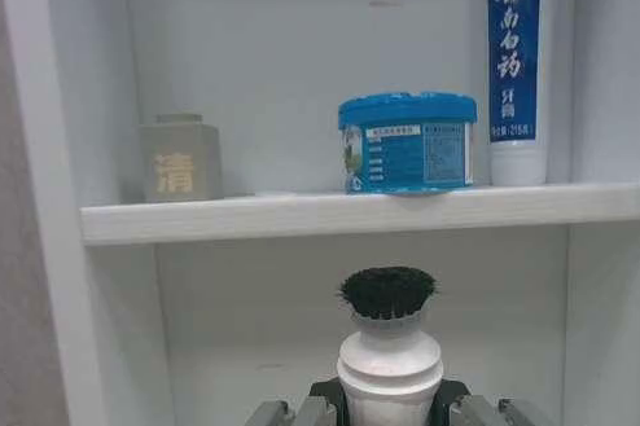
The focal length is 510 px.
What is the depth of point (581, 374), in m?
0.32
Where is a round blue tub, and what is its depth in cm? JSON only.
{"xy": [410, 144], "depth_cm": 22.8}
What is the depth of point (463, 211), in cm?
23.7
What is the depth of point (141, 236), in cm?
23.0
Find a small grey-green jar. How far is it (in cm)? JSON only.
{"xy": [180, 156], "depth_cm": 26.1}
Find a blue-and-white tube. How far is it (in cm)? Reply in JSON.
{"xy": [514, 67], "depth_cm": 28.2}
